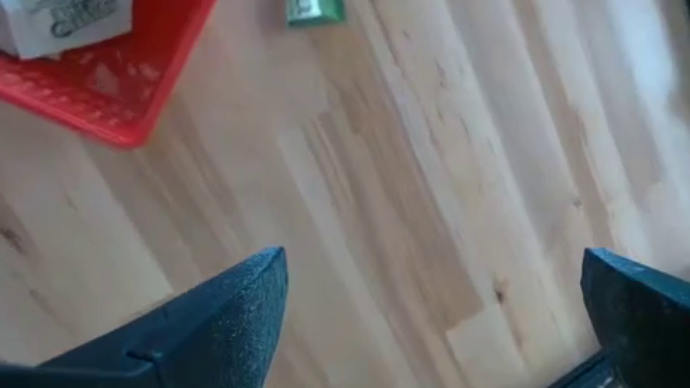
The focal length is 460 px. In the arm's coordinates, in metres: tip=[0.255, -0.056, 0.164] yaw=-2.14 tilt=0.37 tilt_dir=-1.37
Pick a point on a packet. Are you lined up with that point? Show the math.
Packet: pixel (62, 21)
Where the gripper would land: (337, 187)
Error right in the picture ≈ -0.134 m
Error up in the picture ≈ 0.085 m
Picture right, in the arm's axes = (cos(yaw), sin(yaw)) = (cos(-2.14), sin(-2.14)) = (-0.539, -0.842)
Picture up, in the arm's axes = (-sin(yaw), cos(yaw)) = (0.842, -0.539)
Move = error right * picture right + error up * picture up = -0.134 * (-0.539, -0.842) + 0.085 * (0.842, -0.539) = (0.144, 0.067) m
New position = tip + move = (0.255, -0.056) + (0.144, 0.067) = (0.399, 0.011) m
Length of the move = sqrt(0.144^2 + 0.067^2) = 0.159 m
Lined up (within 0.02 m)? 0.159 >= 0.02, so no
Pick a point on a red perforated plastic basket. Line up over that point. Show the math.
Red perforated plastic basket: pixel (100, 89)
Where the gripper would land: (337, 187)
Error right in the picture ≈ -0.122 m
Error up in the picture ≈ 0.055 m
Picture right, in the arm's axes = (cos(yaw), sin(yaw)) = (cos(-2.14), sin(-2.14)) = (-0.539, -0.842)
Picture up, in the arm's axes = (-sin(yaw), cos(yaw)) = (0.842, -0.539)
Move = error right * picture right + error up * picture up = -0.122 * (-0.539, -0.842) + 0.055 * (0.842, -0.539) = (0.112, 0.073) m
New position = tip + move = (0.255, -0.056) + (0.112, 0.073) = (0.367, 0.017) m
Length of the move = sqrt(0.112^2 + 0.073^2) = 0.134 m
Lined up already (within 0.02 m)? 0.134 >= 0.02, so no
